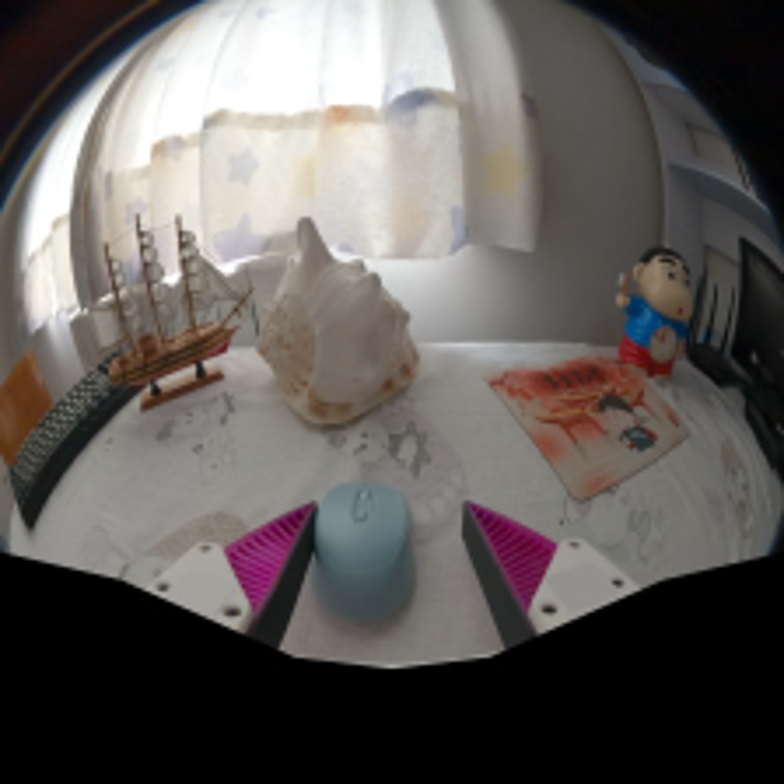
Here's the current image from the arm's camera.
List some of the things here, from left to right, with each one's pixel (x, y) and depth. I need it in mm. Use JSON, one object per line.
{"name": "wooden model sailing ship", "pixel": [169, 334], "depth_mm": 299}
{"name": "large white seashell", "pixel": [337, 344], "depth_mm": 269}
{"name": "red illustrated paper card", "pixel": [596, 421], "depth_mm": 288}
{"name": "cartoon boy figurine", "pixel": [617, 418], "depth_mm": 290}

